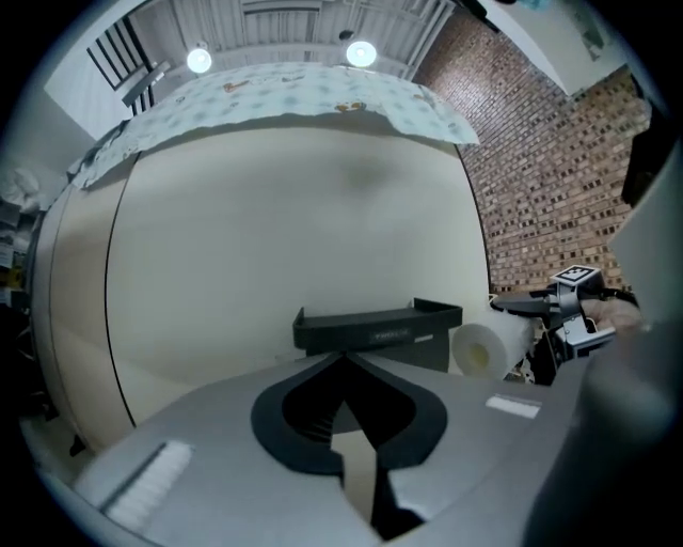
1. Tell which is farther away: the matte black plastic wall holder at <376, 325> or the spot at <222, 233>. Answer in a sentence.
Of the matte black plastic wall holder at <376, 325> and the spot at <222, 233>, the one with the larger depth is the spot at <222, 233>.
